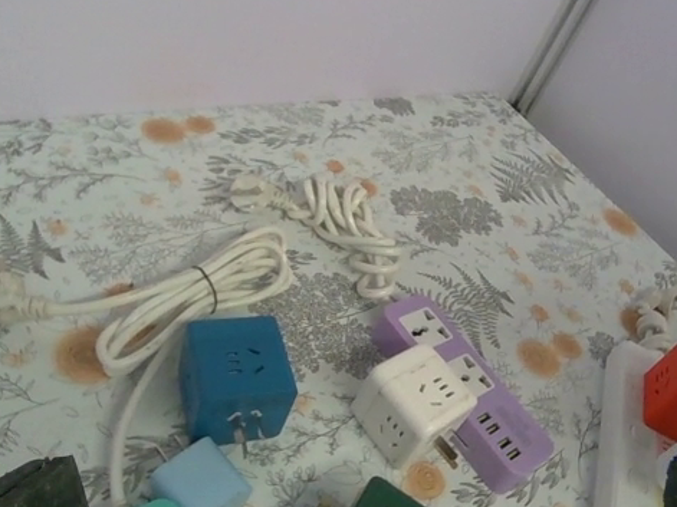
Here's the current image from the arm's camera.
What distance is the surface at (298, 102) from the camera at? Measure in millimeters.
717 mm
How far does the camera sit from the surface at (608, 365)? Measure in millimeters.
534 mm
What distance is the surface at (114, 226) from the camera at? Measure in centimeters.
50.6 cm
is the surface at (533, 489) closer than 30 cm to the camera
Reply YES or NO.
NO
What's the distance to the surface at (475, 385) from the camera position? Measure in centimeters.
45.6 cm
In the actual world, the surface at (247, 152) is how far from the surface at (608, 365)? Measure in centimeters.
39.2 cm
